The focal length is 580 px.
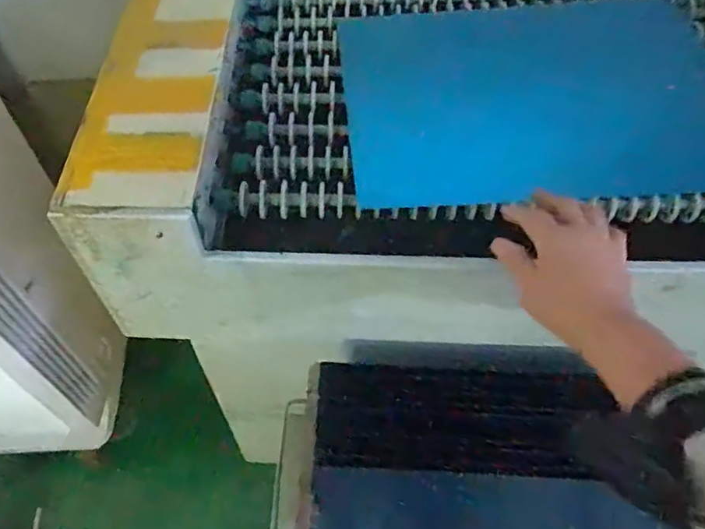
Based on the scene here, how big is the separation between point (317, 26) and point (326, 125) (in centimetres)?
21.3

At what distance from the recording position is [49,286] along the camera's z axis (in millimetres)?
1121

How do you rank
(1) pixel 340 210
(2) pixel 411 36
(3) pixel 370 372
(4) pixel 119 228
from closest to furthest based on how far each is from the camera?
(4) pixel 119 228 < (1) pixel 340 210 < (3) pixel 370 372 < (2) pixel 411 36

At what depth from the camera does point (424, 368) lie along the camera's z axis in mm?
730

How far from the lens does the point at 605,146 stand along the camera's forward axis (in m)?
0.72

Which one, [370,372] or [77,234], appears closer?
[77,234]

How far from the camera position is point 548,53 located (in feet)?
2.73

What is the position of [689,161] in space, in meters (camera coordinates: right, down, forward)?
(0.370, -0.117, 0.701)

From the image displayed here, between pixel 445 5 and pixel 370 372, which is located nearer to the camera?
pixel 370 372

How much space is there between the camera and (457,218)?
0.66 meters

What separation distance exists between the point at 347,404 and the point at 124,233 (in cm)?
36.1

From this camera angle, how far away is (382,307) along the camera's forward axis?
0.73m

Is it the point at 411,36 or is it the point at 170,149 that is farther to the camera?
the point at 411,36

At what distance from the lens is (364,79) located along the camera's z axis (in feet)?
2.51

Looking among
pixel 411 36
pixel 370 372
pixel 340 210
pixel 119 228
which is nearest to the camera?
pixel 119 228

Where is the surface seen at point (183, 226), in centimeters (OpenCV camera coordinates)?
(-16.5, -3.7, 54.5)

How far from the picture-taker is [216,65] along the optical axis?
2.194 feet

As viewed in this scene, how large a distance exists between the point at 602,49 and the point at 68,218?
0.73 metres

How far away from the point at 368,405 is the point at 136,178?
40.5 centimetres

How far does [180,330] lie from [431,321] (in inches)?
13.13

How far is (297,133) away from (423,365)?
0.32m

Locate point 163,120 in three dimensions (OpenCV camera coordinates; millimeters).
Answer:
(-209, -160, 611)

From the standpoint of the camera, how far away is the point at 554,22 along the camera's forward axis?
2.817 ft
